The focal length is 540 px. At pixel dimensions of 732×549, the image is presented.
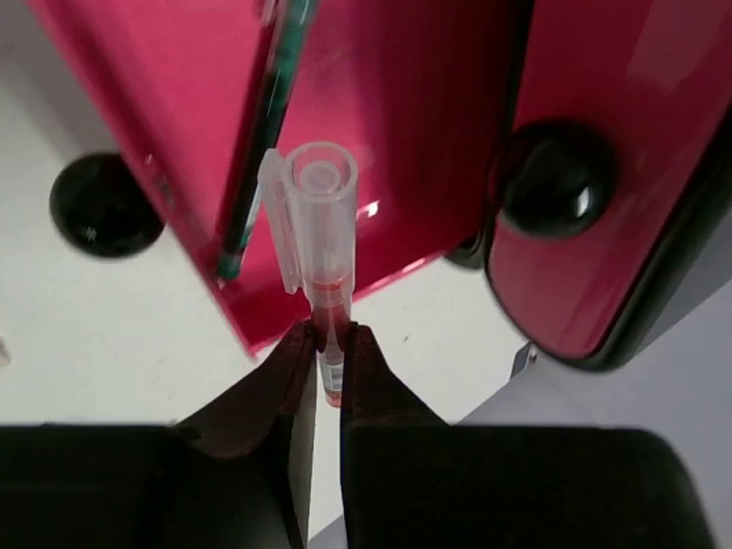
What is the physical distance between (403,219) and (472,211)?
0.100 feet

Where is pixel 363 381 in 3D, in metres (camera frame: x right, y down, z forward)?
(0.000, 0.020, 0.099)

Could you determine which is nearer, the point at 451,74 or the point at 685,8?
the point at 685,8

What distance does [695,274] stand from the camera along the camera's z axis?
14.8cm

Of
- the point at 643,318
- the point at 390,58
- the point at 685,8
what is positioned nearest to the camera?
the point at 685,8

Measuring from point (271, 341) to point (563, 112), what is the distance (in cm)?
13.3

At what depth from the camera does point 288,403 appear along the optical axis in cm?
8.8

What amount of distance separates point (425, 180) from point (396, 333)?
30.1 centimetres

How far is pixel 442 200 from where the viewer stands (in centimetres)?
22.6

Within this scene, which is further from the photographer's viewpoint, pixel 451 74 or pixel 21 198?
pixel 21 198

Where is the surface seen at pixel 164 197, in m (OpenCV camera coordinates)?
(-0.053, -0.020, 0.142)

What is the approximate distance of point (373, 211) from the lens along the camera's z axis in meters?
0.233

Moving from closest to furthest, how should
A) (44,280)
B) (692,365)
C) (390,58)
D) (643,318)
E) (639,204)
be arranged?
(639,204) → (643,318) → (390,58) → (44,280) → (692,365)

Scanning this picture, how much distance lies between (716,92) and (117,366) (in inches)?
12.14

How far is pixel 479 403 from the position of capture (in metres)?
0.867

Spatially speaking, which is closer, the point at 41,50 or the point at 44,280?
the point at 41,50

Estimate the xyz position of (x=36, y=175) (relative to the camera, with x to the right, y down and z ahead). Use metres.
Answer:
(-0.132, -0.040, 0.211)

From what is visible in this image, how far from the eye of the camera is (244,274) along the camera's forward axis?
219 millimetres

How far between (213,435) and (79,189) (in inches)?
3.80

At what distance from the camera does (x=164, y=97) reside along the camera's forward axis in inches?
6.07

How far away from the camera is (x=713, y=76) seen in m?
0.104

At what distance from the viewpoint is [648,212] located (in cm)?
13.5

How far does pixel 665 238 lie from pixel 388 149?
109 mm
